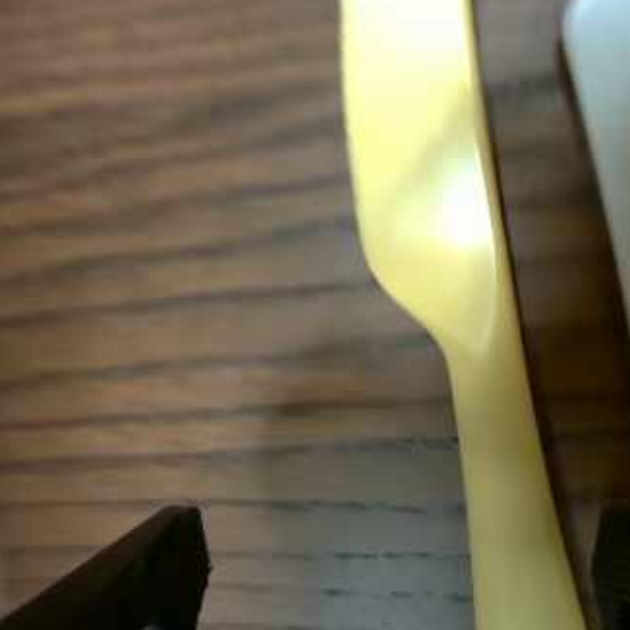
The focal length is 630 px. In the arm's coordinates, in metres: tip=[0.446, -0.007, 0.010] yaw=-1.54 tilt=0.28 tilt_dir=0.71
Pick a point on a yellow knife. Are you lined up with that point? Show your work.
Yellow knife: pixel (416, 114)
Where the gripper would land: (406, 482)
Offset right in the picture ≈ 0.002 m
Offset up in the picture ≈ 0.062 m
Picture right, in the arm's axes = (cos(yaw), sin(yaw)) = (cos(-1.54), sin(-1.54)) = (0.031, -1.000)
Picture up, in the arm's axes = (-sin(yaw), cos(yaw)) = (1.000, 0.031)
Move = offset right × picture right + offset up × picture up = 0.002 × (0.031, -1.000) + 0.062 × (1.000, 0.031) = (0.062, 0.000) m
Target = tip + move = (0.446, -0.007) + (0.062, 0.000) = (0.508, -0.007) m
Distance to move = √(0.062² + 0.000²) = 0.062 m
Lined up (within 0.02 m)? 0.062 ≥ 0.02, so no
